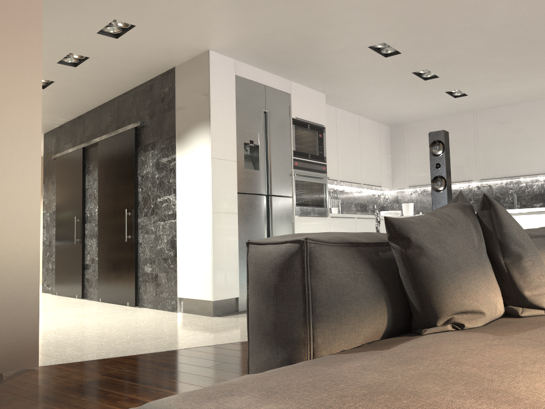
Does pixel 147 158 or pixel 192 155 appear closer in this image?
pixel 192 155

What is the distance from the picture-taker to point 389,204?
8.37 meters

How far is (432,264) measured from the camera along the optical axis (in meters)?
1.30

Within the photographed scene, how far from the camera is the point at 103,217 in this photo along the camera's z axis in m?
6.45

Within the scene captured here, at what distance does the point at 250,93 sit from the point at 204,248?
1656 millimetres

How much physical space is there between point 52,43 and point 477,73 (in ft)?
14.2

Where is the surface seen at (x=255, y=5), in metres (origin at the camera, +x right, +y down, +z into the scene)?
(-0.13, -1.54, 3.91)

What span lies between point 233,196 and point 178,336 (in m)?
1.59

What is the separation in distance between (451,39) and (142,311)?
4075 millimetres

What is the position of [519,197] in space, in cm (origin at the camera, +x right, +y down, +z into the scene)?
(358, -11, 698)

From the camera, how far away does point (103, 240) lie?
6.43 m

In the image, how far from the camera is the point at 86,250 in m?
6.93

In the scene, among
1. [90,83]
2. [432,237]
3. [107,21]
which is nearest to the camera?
[432,237]

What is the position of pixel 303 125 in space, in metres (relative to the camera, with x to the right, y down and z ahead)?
(0.37, -0.93, 5.88)

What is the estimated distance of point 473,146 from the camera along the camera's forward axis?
7.13 m

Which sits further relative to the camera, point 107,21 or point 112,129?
point 112,129

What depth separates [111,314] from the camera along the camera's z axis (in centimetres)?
520

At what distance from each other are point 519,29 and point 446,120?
3.19m

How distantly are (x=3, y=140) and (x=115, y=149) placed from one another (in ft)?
10.6

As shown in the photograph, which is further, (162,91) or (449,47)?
(162,91)

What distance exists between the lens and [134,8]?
157 inches

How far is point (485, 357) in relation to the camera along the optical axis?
0.97 meters

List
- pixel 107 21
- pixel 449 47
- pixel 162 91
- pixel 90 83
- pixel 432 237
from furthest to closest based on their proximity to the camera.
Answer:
1. pixel 90 83
2. pixel 162 91
3. pixel 449 47
4. pixel 107 21
5. pixel 432 237
